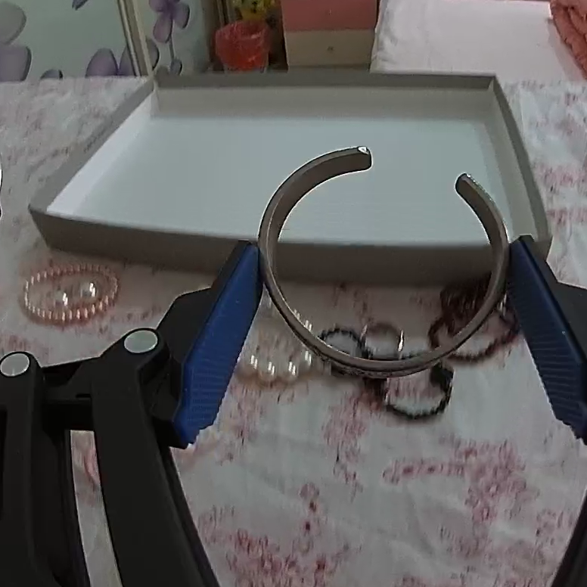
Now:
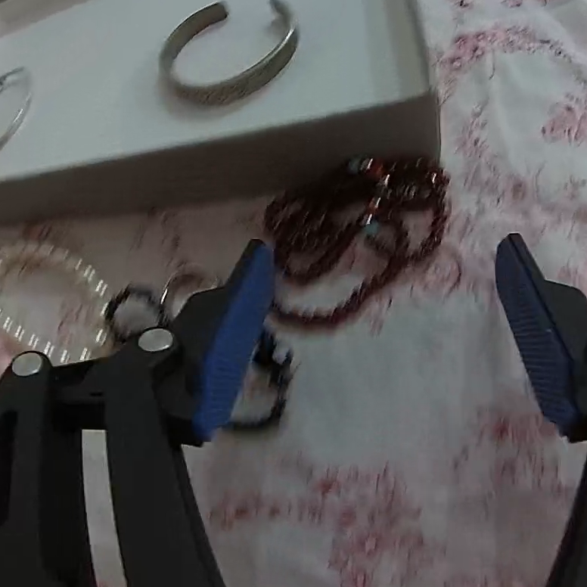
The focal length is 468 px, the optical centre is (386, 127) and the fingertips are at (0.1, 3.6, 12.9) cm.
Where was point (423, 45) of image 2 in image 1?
[541, 210]
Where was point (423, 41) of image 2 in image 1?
[541, 207]
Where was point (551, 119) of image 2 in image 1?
out of view
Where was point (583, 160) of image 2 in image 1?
out of view
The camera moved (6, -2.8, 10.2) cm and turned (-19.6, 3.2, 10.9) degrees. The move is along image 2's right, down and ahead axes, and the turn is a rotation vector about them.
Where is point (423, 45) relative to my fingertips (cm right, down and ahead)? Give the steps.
In image 1: (541, 210)
Lens distortion: too large to triangulate
Estimated depth ≈ 15.2 cm
Right of the camera = (x - centre x) * depth / focal length = (423 - 386) * 15.2 / 468 = 1.2 cm
Down from the camera = (y - centre y) * depth / focal length = (45 - 127) * 15.2 / 468 = -2.7 cm
From the fingertips = (right, down, depth) - fingertips = (1.2, -2.7, 15.2) - (0.1, 3.6, 12.9) = (1.1, -6.3, 2.3) cm
Between the fingers? no
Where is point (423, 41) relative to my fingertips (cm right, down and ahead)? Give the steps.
In image 1: (541, 207)
Lens distortion: too large to triangulate
Estimated depth ≈ 15.1 cm
Right of the camera = (x - centre x) * depth / focal length = (423 - 386) * 15.1 / 468 = 1.2 cm
Down from the camera = (y - centre y) * depth / focal length = (41 - 127) * 15.1 / 468 = -2.8 cm
From the fingertips = (right, down, depth) - fingertips = (1.2, -2.8, 15.1) - (0.1, 3.6, 12.9) = (1.1, -6.4, 2.2) cm
Between the fingers? no
